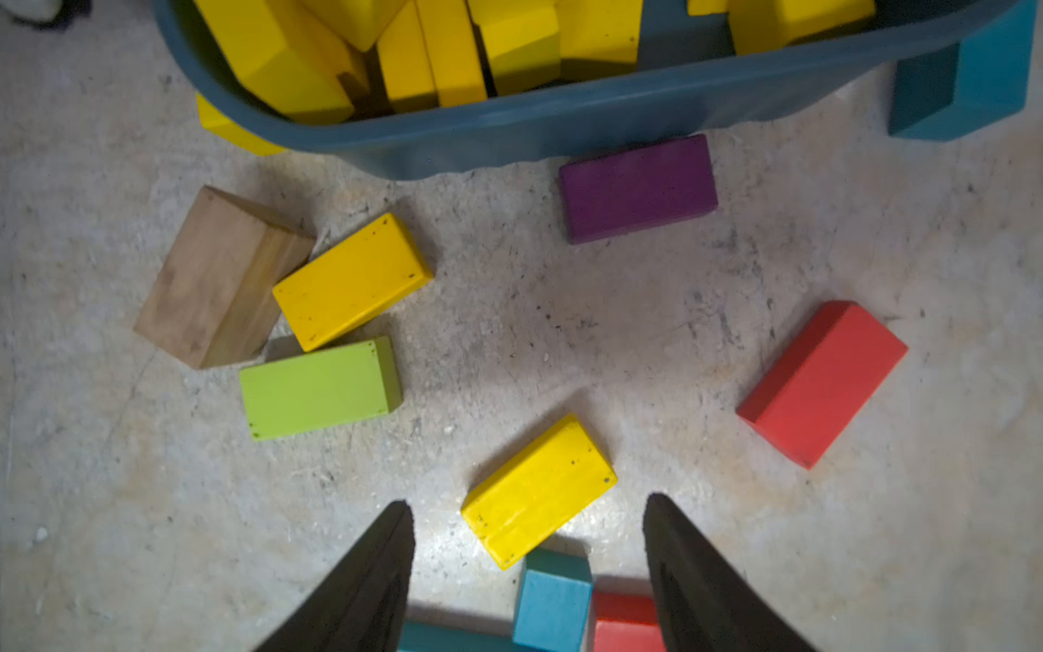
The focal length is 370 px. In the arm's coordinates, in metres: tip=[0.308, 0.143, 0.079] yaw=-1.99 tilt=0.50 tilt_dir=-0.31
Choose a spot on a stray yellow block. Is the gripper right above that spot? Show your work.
Stray yellow block: at (559, 474)
Going straight down, the gripper lands at: (535, 459)
Offset right in the image ≈ 0.010 m
Offset up in the image ≈ -0.005 m
Image right, in the arm's axes = (cos(yaw), sin(yaw)) = (cos(-1.99), sin(-1.99)) = (-0.407, -0.913)
Image up, in the arm's axes = (-sin(yaw), cos(yaw)) = (0.913, -0.407)
Move = offset right * image right + offset up * image up = 0.010 * (-0.407, -0.913) + (-0.005) * (0.913, -0.407) = (-0.009, -0.007) m
Goal = tip + move = (0.308, 0.143) + (-0.009, -0.007) = (0.299, 0.136) m
Length of the move = sqrt((-0.009)^2 + (-0.007)^2) = 0.011 m
Lined up (within 0.02 m)? 0.011 < 0.02, so yes
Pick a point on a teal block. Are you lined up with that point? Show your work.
Teal block: at (555, 580)
Going straight down, the gripper lands at: (535, 459)
Offset right in the image ≈ 0.009 m
Offset up in the image ≈ -0.046 m
Image right, in the arm's axes = (cos(yaw), sin(yaw)) = (cos(-1.99), sin(-1.99)) = (-0.407, -0.913)
Image up, in the arm's axes = (-sin(yaw), cos(yaw)) = (0.913, -0.407)
Move = offset right * image right + offset up * image up = 0.009 * (-0.407, -0.913) + (-0.046) * (0.913, -0.407) = (-0.046, 0.011) m
Goal = tip + move = (0.308, 0.143) + (-0.046, 0.011) = (0.262, 0.154) m
Length of the move = sqrt((-0.046)^2 + 0.011^2) = 0.047 m
Lined up (within 0.02 m)? 0.047 >= 0.02, so no
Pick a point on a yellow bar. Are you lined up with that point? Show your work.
Yellow bar: at (458, 42)
Going straight down, the gripper lands at: (535, 459)
Offset right in the image ≈ -0.023 m
Offset up in the image ≈ 0.133 m
Image right, in the arm's axes = (cos(yaw), sin(yaw)) = (cos(-1.99), sin(-1.99)) = (-0.407, -0.913)
Image up, in the arm's axes = (-sin(yaw), cos(yaw)) = (0.913, -0.407)
Move = offset right * image right + offset up * image up = -0.023 * (-0.407, -0.913) + 0.133 * (0.913, -0.407) = (0.131, -0.033) m
Goal = tip + move = (0.308, 0.143) + (0.131, -0.033) = (0.439, 0.110) m
Length of the move = sqrt(0.131^2 + (-0.033)^2) = 0.135 m
Lined up (within 0.02 m)? 0.135 >= 0.02, so no
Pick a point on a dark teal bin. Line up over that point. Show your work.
Dark teal bin: at (603, 127)
Going straight down, the gripper lands at: (535, 459)
Offset right in the image ≈ 0.024 m
Offset up in the image ≈ 0.114 m
Image right, in the arm's axes = (cos(yaw), sin(yaw)) = (cos(-1.99), sin(-1.99)) = (-0.407, -0.913)
Image up, in the arm's axes = (-sin(yaw), cos(yaw)) = (0.913, -0.407)
Move = offset right * image right + offset up * image up = 0.024 * (-0.407, -0.913) + 0.114 * (0.913, -0.407) = (0.094, -0.068) m
Goal = tip + move = (0.308, 0.143) + (0.094, -0.068) = (0.402, 0.075) m
Length of the move = sqrt(0.094^2 + (-0.068)^2) = 0.116 m
Lined up before moving (within 0.02 m)? 0.116 >= 0.02, so no
